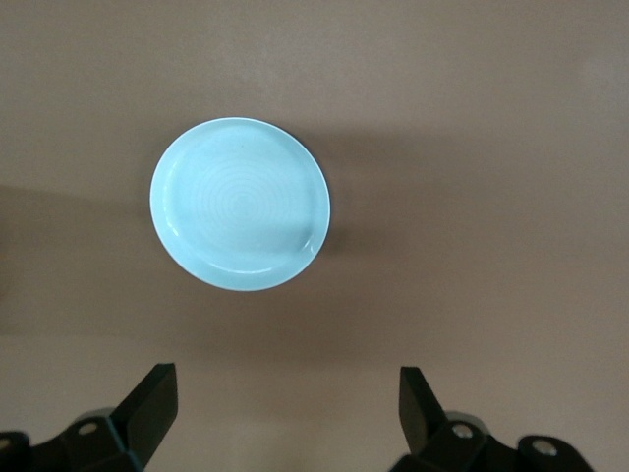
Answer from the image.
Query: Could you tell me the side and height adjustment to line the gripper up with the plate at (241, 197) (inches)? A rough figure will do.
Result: left by 3 inches; up by 3 inches
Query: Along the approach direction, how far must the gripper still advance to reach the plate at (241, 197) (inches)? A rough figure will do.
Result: 10 inches
